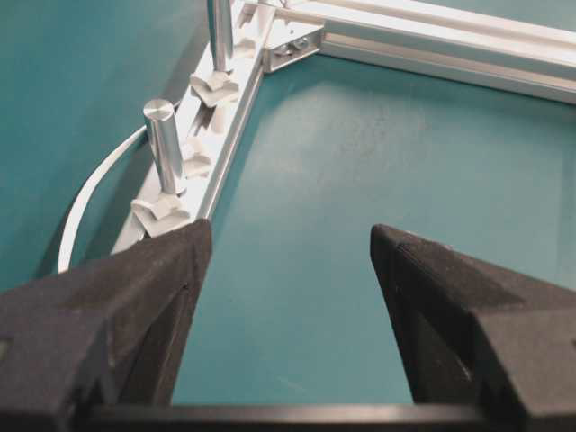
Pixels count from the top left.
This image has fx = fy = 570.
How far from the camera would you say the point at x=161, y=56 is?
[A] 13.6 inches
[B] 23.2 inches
[A]
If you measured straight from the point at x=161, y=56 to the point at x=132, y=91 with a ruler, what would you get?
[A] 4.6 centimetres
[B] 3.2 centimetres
[B]
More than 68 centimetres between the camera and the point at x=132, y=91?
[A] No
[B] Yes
[A]
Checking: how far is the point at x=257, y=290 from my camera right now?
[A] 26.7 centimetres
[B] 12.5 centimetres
[A]
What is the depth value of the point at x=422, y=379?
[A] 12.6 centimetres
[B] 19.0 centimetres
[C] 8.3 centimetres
[A]
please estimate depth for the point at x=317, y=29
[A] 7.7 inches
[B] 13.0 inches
[B]
